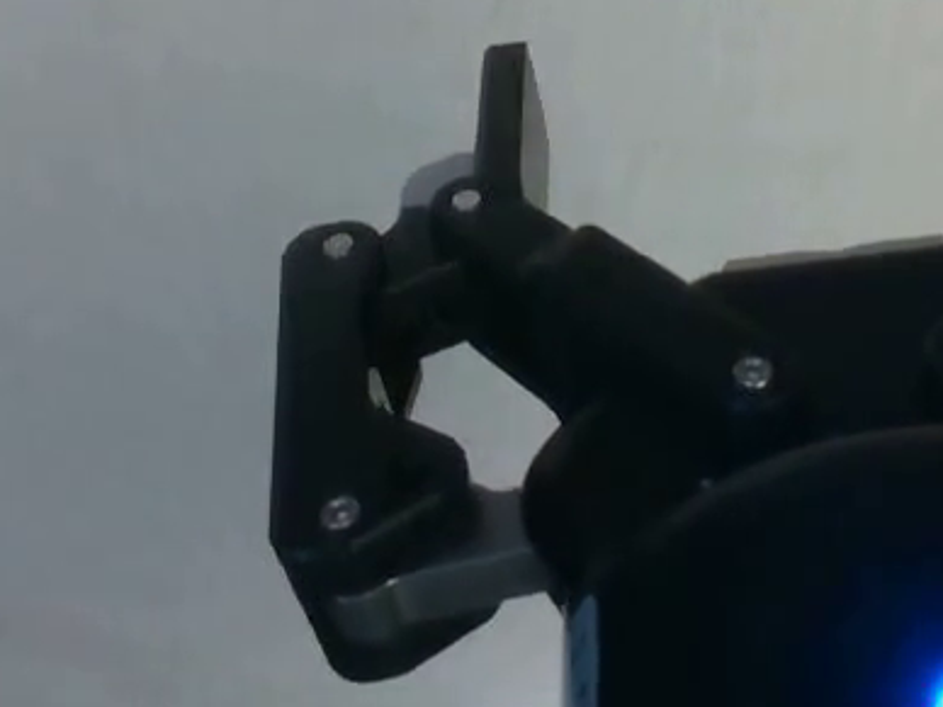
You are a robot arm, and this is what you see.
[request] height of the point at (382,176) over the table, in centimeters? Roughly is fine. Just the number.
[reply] 0
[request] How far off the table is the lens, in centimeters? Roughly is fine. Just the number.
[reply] 49
